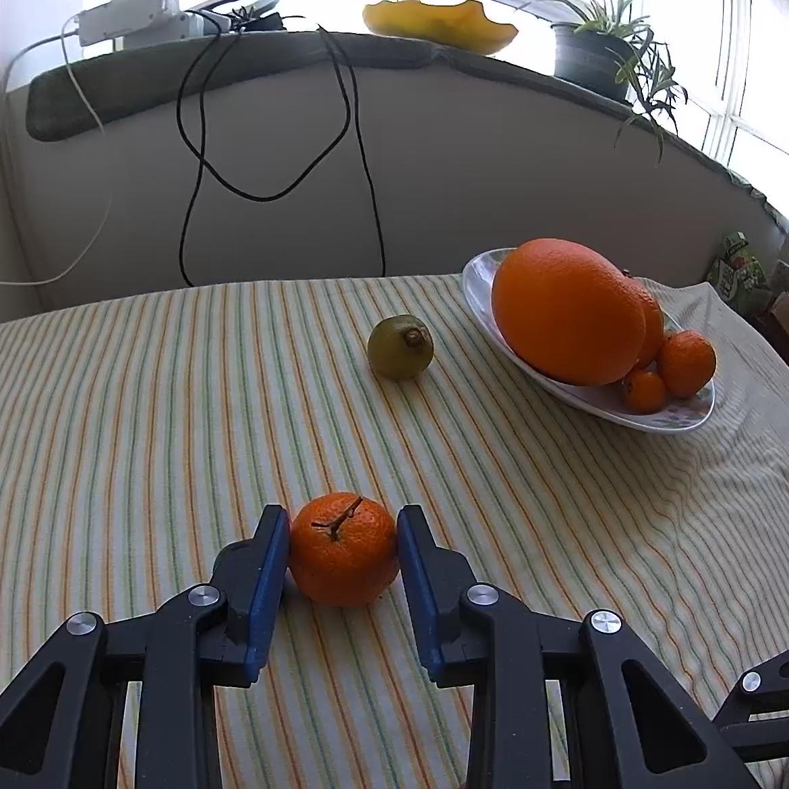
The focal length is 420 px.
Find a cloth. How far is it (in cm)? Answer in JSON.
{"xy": [79, 460], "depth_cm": 16.2}
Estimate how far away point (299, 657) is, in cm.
11.6
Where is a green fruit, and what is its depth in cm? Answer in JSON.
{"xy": [402, 347], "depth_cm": 19.1}
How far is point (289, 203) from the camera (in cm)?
40.0
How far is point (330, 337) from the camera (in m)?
0.229
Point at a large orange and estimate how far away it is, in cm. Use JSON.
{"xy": [566, 310], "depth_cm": 14.5}
